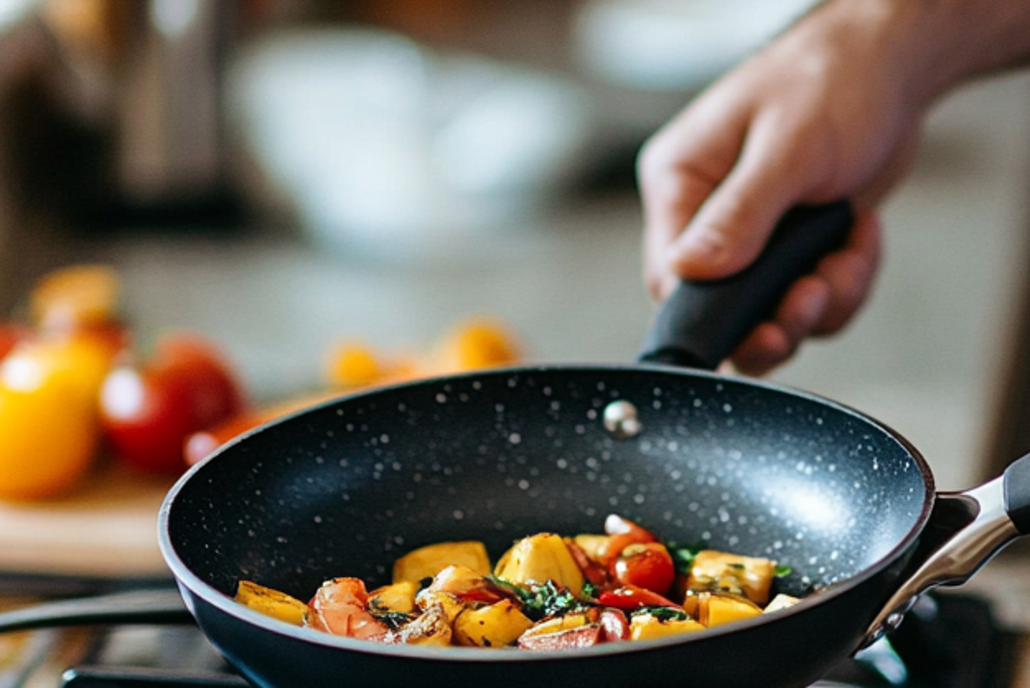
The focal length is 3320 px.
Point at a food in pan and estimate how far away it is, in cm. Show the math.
Pixel: (539, 591)
Endpoints: (241, 603), (788, 571)
Size in pixels = √((788 − 241)² + (603 − 571)²) = 548 px
Actual size ≈ 15.5 cm
Distance = focal length × actual size / size in pixels = 3320 × 15.5 / 548 = 93.9 cm
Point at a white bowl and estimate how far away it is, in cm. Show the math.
Pixel: (402, 137)
Endpoints: (234, 117), (579, 160)
Size in pixels = √((579 − 234)² + (160 − 117)²) = 348 px
Actual size ≈ 17.3 cm
Distance = focal length × actual size / size in pixels = 3320 × 17.3 / 348 = 165.0 cm
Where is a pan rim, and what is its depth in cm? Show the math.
Pixel: (521, 654)
Endpoints: (170, 560), (927, 466)
Size in pixels = √((927 − 170)² + (560 − 466)²) = 763 px
Actual size ≈ 19.7 cm
Distance = focal length × actual size / size in pixels = 3320 × 19.7 / 763 = 85.7 cm
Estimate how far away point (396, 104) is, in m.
1.661
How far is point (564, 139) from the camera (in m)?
1.684
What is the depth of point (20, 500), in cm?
126.4
